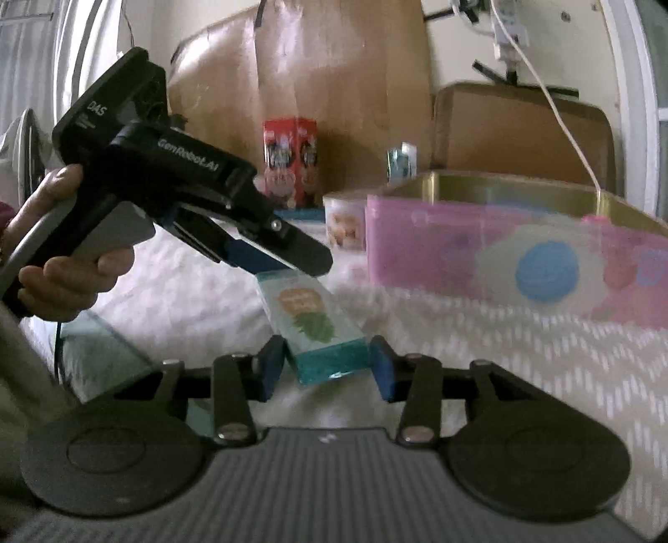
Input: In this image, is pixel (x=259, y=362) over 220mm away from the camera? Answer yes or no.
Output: no
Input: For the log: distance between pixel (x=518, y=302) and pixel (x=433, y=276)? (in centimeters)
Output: 6.7cm
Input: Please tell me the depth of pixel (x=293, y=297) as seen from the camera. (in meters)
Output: 0.155m
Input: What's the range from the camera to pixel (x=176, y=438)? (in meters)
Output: 0.049m
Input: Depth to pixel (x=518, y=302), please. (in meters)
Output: 0.186m
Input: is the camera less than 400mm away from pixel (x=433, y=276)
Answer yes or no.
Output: yes
